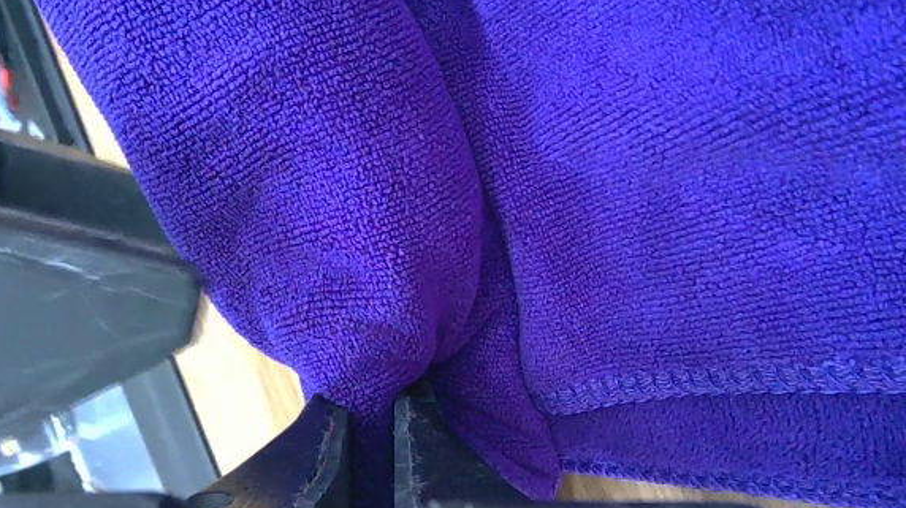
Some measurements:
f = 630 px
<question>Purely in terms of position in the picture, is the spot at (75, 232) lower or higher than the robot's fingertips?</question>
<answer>Higher</answer>
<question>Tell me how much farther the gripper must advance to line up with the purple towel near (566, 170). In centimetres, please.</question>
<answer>1.6 centimetres</answer>
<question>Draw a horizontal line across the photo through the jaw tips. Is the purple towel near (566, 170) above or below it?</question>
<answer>Above</answer>
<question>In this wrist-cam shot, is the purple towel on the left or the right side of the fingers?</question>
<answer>Right</answer>
